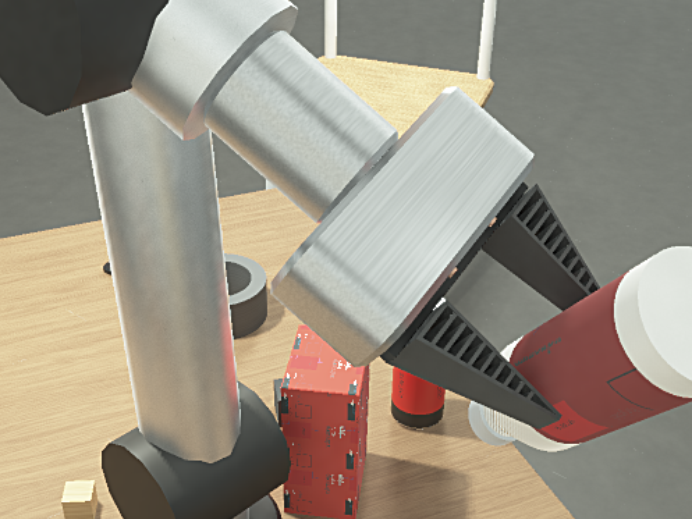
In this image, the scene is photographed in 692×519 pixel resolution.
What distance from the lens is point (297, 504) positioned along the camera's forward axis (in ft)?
2.757

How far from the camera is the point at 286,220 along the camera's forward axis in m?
1.293

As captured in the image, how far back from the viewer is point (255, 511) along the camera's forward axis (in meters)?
0.803

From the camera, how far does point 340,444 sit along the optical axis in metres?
0.796

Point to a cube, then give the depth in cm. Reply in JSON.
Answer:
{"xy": [80, 501], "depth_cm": 82.2}

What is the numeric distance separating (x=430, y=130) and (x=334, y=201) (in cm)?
5.5

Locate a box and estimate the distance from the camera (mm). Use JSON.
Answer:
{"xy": [323, 429], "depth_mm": 789}

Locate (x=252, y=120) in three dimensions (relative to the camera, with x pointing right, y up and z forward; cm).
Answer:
(-4.0, 5.9, 40.5)

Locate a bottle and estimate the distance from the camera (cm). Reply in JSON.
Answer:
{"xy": [634, 351], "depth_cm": 35.5}

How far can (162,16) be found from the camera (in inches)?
15.37

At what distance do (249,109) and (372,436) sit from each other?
58.6 centimetres

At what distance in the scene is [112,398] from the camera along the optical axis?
0.976 m

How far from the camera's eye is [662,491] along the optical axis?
1757mm

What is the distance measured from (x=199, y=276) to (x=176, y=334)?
0.045m

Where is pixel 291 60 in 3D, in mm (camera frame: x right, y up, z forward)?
(-23, 85, 408)

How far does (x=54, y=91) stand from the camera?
0.400 m

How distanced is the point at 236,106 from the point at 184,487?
14.74 inches
